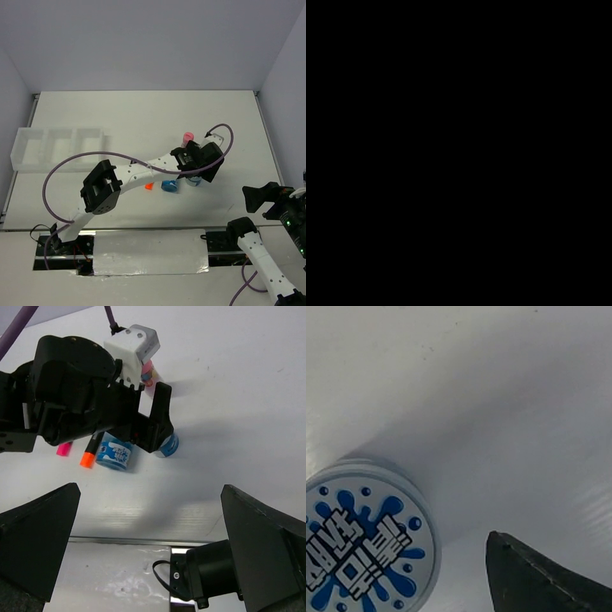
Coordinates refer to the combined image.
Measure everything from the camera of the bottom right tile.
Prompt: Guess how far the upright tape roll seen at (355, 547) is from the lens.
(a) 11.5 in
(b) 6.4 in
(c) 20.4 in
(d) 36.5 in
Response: (b) 6.4 in

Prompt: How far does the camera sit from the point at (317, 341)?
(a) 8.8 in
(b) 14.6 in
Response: (a) 8.8 in

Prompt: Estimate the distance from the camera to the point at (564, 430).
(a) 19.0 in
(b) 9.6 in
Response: (b) 9.6 in

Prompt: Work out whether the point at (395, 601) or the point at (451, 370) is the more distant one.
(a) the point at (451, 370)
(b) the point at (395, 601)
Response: (a) the point at (451, 370)

